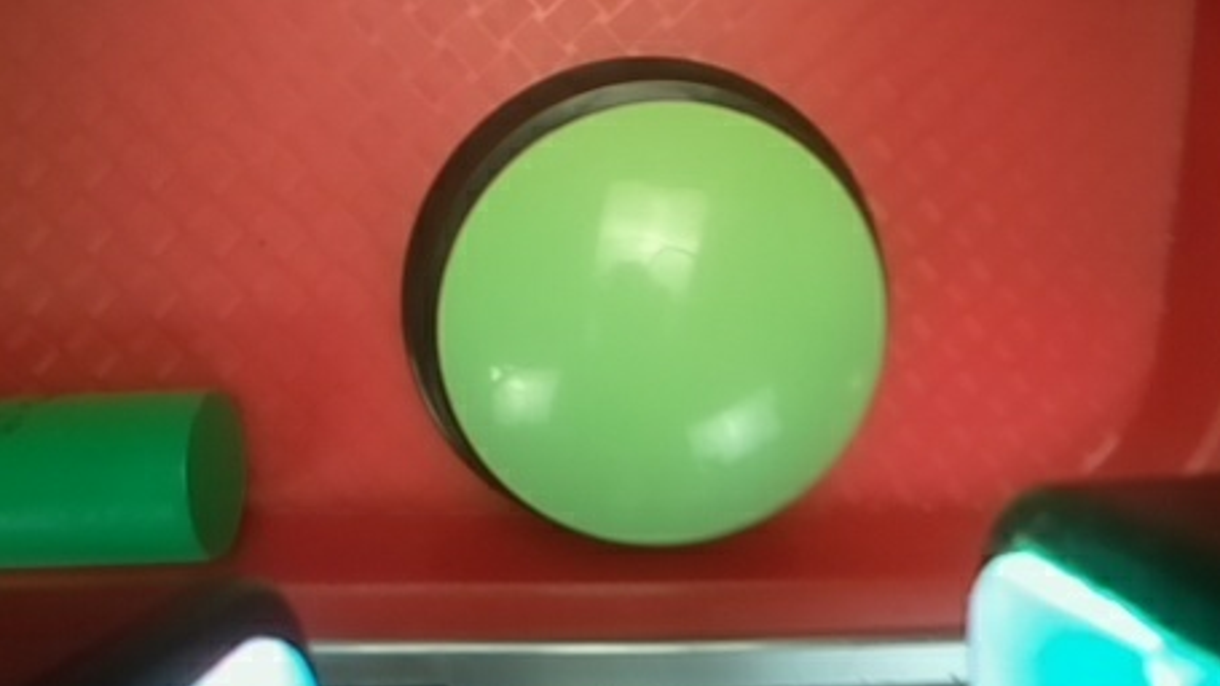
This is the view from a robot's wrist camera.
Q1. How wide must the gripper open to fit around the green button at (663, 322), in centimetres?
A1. Approximately 7.2 centimetres.

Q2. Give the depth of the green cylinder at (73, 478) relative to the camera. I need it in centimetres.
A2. Estimated at 14.0 centimetres.

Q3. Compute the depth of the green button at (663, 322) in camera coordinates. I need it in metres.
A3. 0.140 metres from the camera.

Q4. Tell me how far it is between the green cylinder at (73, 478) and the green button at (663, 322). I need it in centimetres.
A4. Estimated: 10.0 centimetres.

